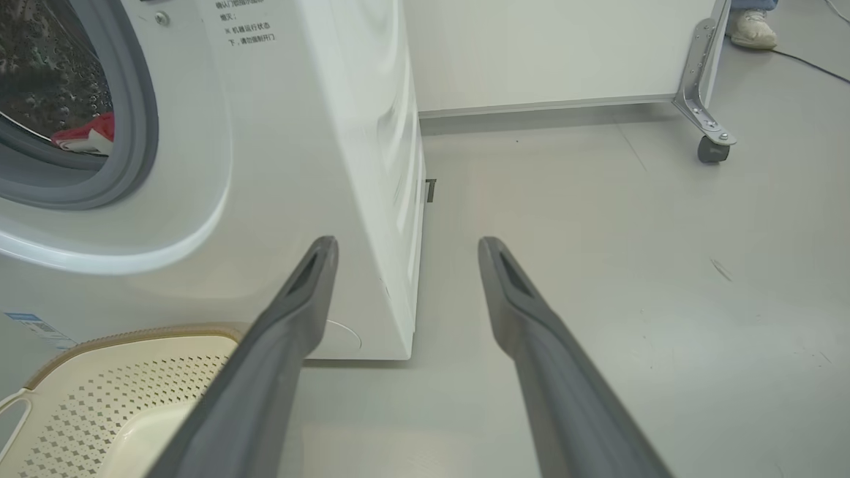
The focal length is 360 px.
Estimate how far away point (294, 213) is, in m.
0.306
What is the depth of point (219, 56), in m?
0.219
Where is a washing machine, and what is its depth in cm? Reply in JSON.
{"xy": [174, 128], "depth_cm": 27.7}
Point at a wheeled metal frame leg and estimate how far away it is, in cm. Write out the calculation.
Location: (720, 140)
Opposite edges: (692, 39), (711, 162)
Apparent size = sqrt((711 - 692)**2 + (162 - 39)**2) = 124 px
Actual size ~ 24.2 cm
Distance = focal length * actual size / apparent size = 360 * 24.2 / 124 = 70.3 cm
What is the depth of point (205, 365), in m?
0.459
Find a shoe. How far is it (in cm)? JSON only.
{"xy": [749, 31], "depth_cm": 101.5}
